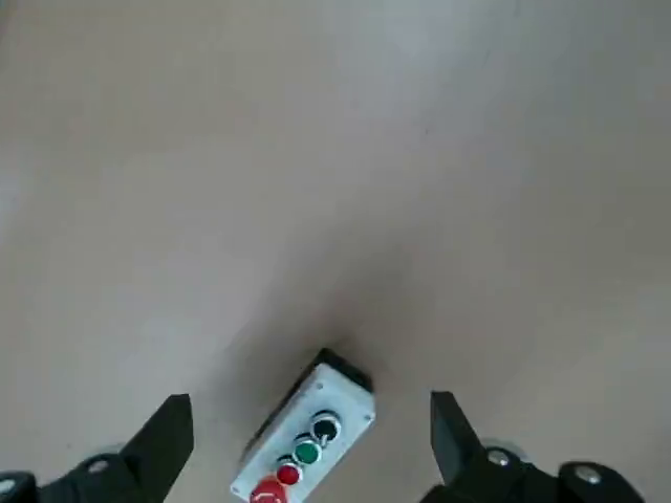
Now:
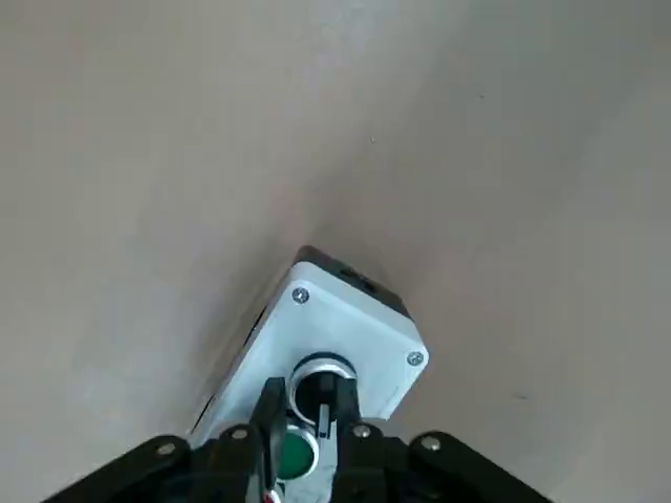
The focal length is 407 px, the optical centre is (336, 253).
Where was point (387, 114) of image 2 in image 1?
[370, 289]
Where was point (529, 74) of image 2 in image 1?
[444, 276]
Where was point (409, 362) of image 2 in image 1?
[365, 418]
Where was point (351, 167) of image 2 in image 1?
[351, 312]
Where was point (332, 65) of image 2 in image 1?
[345, 265]
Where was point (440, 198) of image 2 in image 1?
[396, 331]
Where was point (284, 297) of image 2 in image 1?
[312, 385]
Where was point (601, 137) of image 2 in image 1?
[482, 309]
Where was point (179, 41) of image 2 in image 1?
[272, 248]
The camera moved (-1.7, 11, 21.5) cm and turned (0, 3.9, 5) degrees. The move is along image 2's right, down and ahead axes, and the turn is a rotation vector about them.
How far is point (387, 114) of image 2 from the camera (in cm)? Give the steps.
In image 1: (370, 289)
Lens distortion: small
Without the rotation = (370, 289) rotated by (0, -3.9, -5) degrees = (345, 287)
Parallax in y = 287 − 114 = 173 px
Pixels from centre = 287 − 253 = 34 px
Depth = (focal length × move down − pixels from centre × move ahead) / parallax = (407 × 11 − 34 × 21.5) / 173 = (4477 − 731) / 173 = 3746 / 173 = 21.7 cm
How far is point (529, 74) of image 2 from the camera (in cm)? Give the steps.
In image 1: (444, 276)
Lens distortion: small
Without the rotation = (444, 276) rotated by (0, -3.9, -5) degrees = (416, 267)
Parallax in y = 267 − 74 = 193 px
Pixels from centre = 267 − 253 = 14 px
Depth = (focal length × move down − pixels from centre × move ahead) / parallax = (407 × 11 − 14 × 21.5) / 193 = (4477 − 301) / 193 = 4176 / 193 = 21.6 cm
